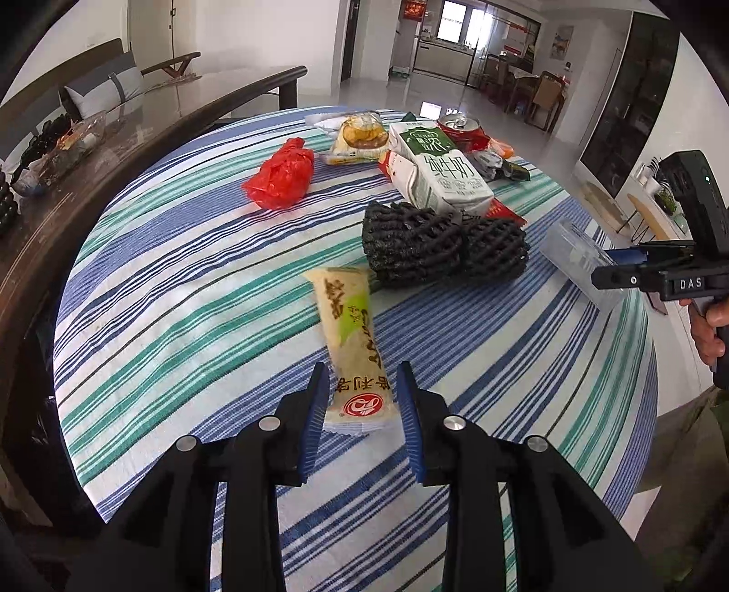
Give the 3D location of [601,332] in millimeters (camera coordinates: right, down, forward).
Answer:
(210, 24, 181)

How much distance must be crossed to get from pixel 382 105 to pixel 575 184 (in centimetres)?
176.6

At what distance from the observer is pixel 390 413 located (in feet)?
0.39

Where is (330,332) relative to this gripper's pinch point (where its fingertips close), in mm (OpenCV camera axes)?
(-16, -22, 2)

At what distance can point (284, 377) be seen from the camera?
0.450 feet

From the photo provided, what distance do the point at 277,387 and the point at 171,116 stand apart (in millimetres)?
3237

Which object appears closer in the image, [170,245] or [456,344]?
[456,344]

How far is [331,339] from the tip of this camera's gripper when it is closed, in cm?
2.4

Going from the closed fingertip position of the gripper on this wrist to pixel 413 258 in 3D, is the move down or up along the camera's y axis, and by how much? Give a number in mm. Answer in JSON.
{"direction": "up", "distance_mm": 60}

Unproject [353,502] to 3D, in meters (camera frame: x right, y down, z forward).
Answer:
(-0.005, 0.090, 0.105)

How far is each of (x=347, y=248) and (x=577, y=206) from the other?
1.275 ft

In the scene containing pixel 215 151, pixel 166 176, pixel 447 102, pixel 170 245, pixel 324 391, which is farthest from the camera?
pixel 447 102

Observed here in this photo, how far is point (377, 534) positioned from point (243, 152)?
0.37 meters

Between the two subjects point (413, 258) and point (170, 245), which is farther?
point (170, 245)

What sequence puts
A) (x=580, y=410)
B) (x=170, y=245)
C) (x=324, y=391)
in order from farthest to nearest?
(x=170, y=245) → (x=580, y=410) → (x=324, y=391)

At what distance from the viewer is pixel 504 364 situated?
154 mm

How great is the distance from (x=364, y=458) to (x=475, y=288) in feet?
0.44

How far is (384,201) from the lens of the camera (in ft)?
0.77

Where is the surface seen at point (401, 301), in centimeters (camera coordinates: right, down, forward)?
(2.3, -0.3, 17.4)

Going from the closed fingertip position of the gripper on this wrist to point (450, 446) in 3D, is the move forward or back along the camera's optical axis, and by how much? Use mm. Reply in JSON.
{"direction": "back", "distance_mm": 62}

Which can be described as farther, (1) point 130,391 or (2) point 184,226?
(2) point 184,226

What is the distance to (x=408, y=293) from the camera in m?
0.18

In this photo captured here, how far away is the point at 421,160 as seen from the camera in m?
0.19

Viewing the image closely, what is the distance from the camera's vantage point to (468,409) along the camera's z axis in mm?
136

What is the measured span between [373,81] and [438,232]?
3.70m

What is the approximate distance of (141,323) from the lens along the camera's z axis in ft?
0.46

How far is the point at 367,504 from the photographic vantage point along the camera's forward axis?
0.344ft
